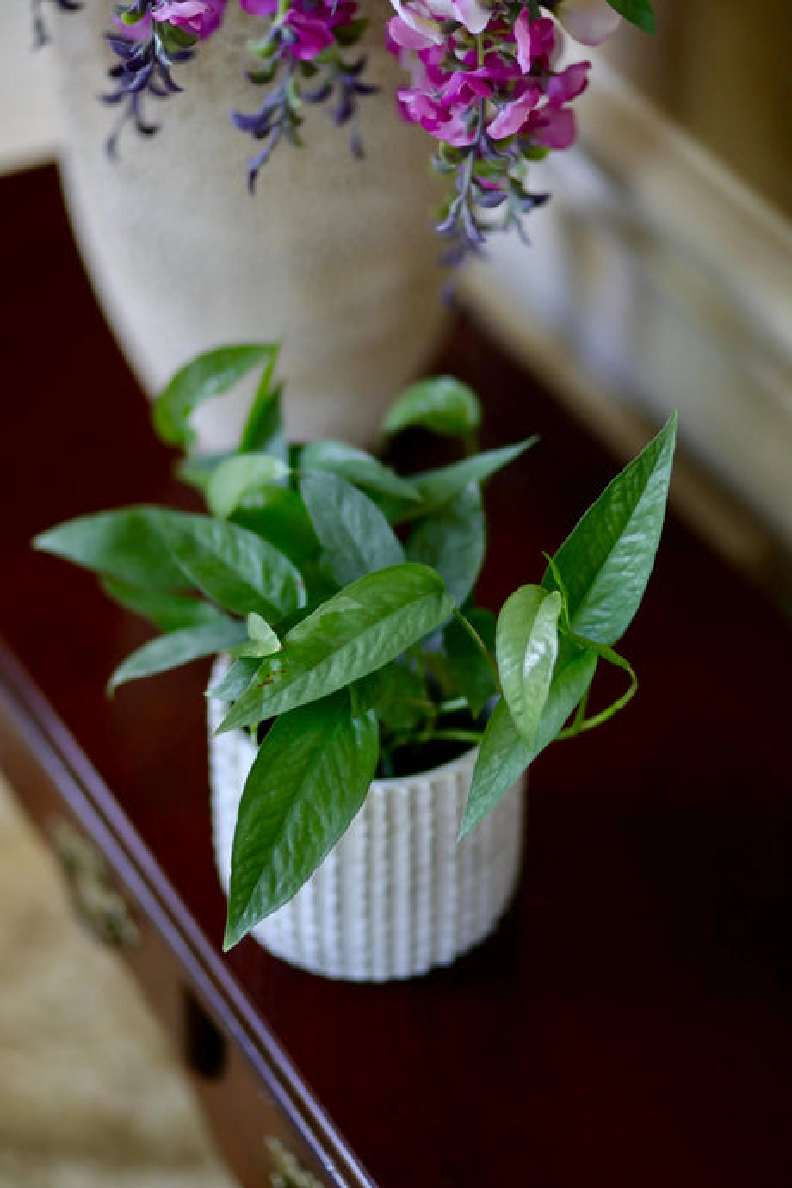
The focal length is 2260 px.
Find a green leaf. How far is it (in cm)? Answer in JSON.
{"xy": [297, 806], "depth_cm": 76.3}
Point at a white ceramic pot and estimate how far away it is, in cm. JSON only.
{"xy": [384, 873], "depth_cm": 84.5}
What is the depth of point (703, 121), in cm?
105.9
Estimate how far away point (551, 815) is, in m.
0.973
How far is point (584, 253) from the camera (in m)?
1.187
